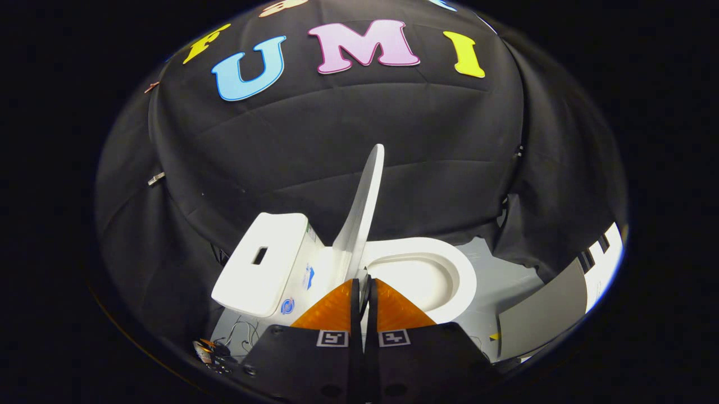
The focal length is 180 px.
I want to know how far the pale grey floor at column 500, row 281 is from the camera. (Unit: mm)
The camera is 833 mm from the pale grey floor at column 500, row 281.

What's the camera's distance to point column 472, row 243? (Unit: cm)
About 118.6 cm.

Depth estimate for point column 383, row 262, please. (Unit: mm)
Roughly 649 mm from the viewpoint.

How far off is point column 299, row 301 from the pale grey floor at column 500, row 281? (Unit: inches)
Close to 47.4 in.

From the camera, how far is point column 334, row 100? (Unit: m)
Its depth is about 0.536 m.

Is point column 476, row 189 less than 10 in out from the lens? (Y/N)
N

